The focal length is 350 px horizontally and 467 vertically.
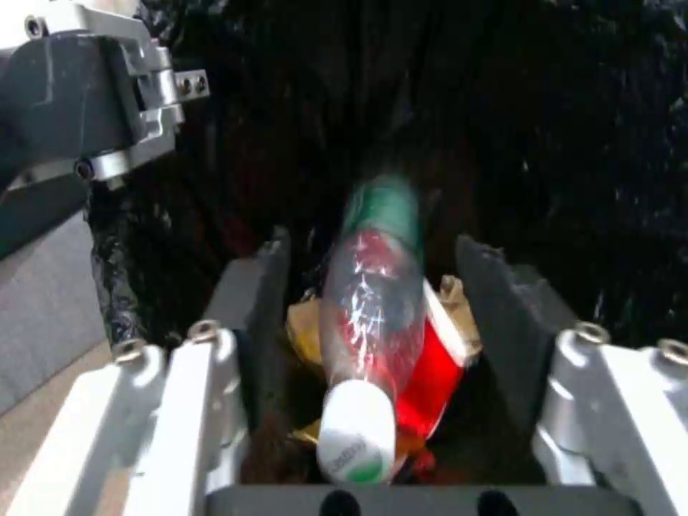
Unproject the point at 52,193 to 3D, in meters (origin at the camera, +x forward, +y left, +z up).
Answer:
(0.438, 0.370, 0.060)

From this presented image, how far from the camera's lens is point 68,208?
1.505ft

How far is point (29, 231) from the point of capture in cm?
43.6

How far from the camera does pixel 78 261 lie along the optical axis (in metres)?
0.493

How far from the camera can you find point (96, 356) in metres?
0.564

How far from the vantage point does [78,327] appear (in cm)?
53.4

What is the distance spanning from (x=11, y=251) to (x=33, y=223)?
3.6cm

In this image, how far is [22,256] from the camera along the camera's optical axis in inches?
17.57

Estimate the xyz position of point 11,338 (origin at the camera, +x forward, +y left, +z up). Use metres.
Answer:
(0.479, 0.460, -0.085)

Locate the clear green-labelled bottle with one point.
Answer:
(373, 302)

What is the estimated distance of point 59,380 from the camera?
1.764 ft

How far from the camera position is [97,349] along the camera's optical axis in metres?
0.565

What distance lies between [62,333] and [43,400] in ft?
0.265

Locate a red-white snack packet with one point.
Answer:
[433,373]
